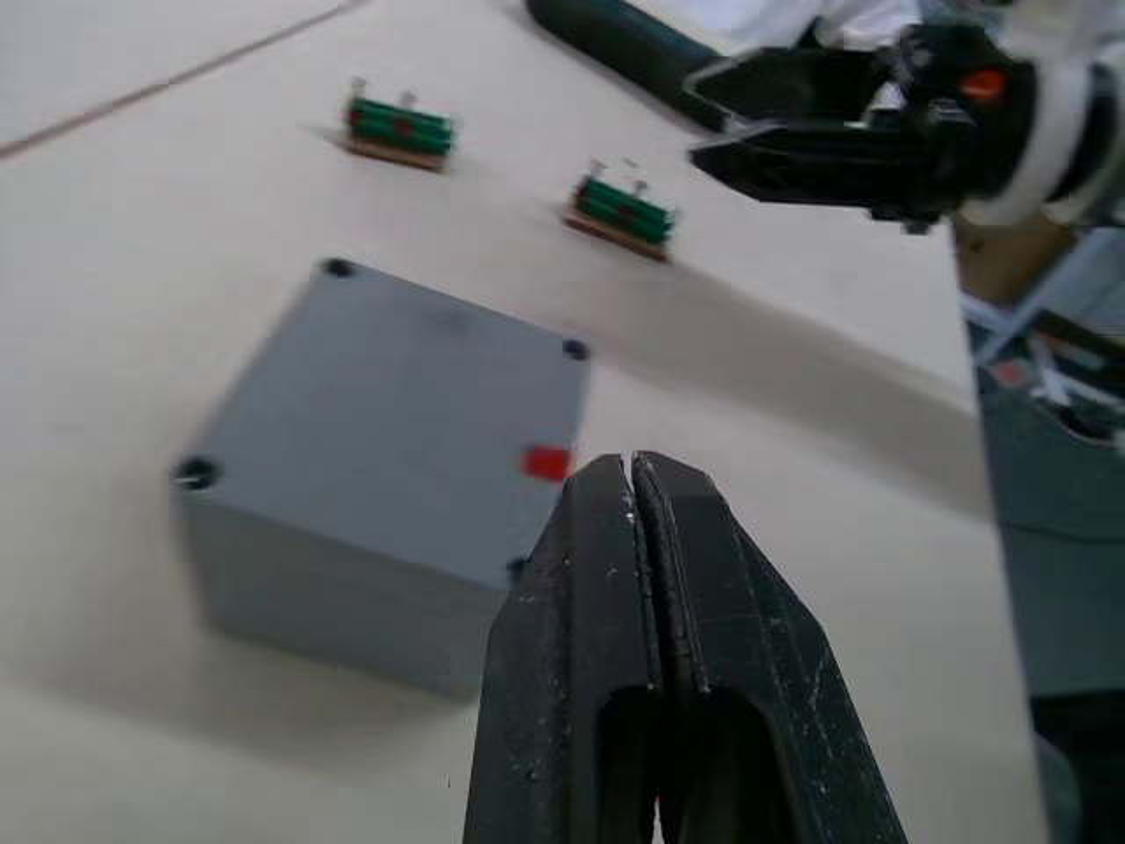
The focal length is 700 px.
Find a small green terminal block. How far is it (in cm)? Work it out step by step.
Location: (392, 132)
Edge pixels: (344, 112), (452, 143)
Span in pixels = sqrt((452 - 344)^2 + (143 - 112)^2) = 112 px
Actual span ≈ 4.7 cm
Distance = focal length * actual span / span in pixels = 700 * 4.7 / 112 = 29.4 cm
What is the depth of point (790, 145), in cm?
23.1
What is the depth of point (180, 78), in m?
0.295
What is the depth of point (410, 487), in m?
0.134
